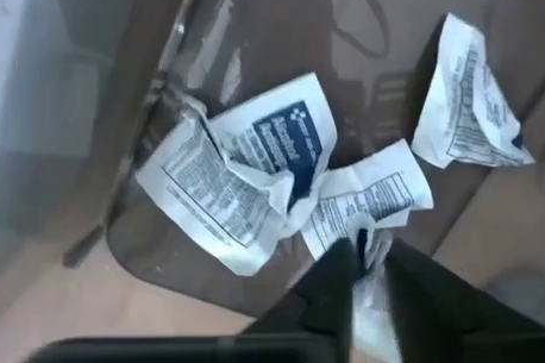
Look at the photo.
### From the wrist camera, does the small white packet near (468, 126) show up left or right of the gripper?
right

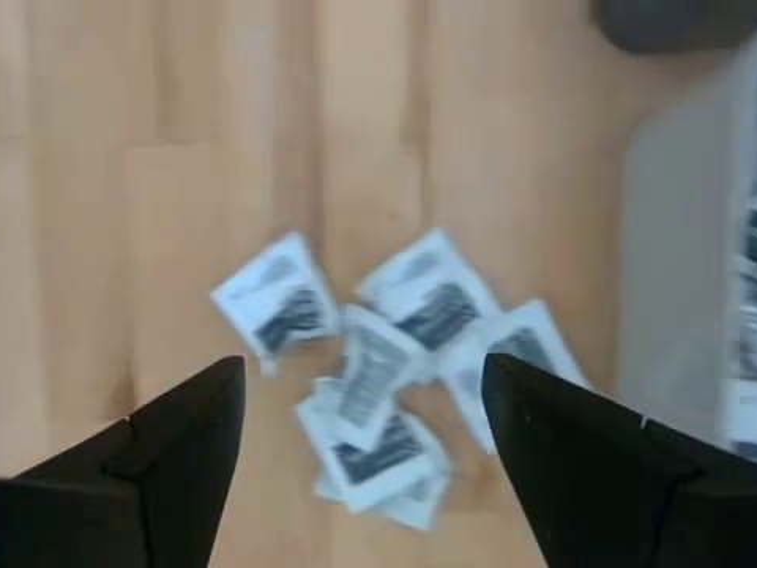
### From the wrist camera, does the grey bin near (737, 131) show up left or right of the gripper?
right

